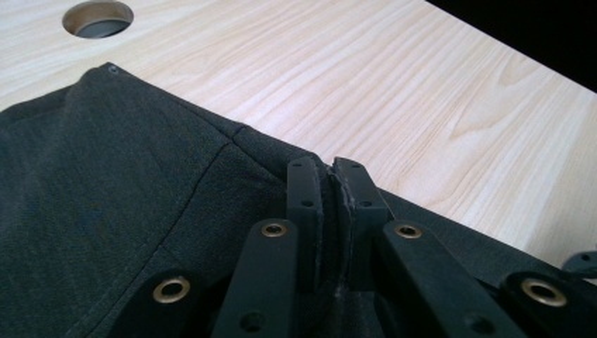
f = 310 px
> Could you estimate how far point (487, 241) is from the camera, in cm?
17.0 cm
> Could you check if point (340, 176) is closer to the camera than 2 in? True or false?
false
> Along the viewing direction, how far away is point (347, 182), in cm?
9.5 cm
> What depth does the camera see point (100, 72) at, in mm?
199 mm
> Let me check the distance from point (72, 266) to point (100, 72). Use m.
0.132 m
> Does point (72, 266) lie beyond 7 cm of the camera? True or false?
true
